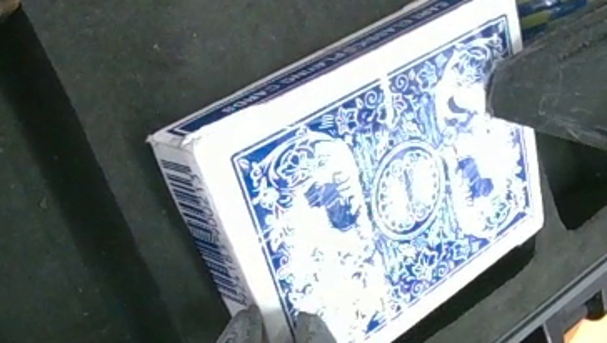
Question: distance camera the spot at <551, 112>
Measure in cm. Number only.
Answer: 16.5

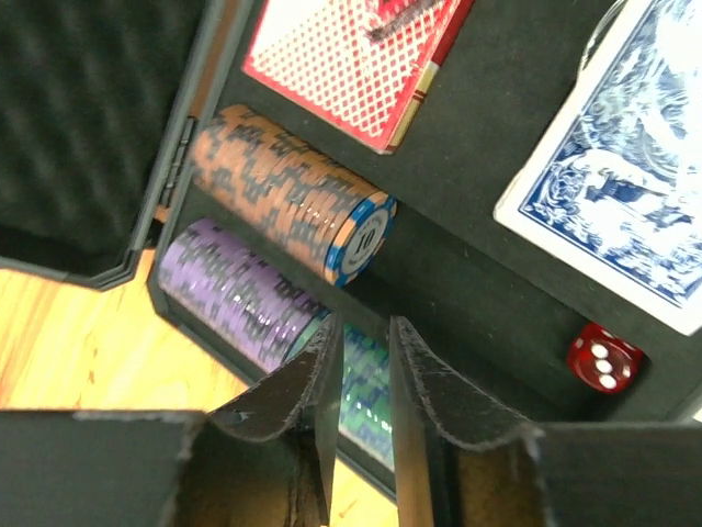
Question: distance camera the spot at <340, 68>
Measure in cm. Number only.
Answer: 15.9

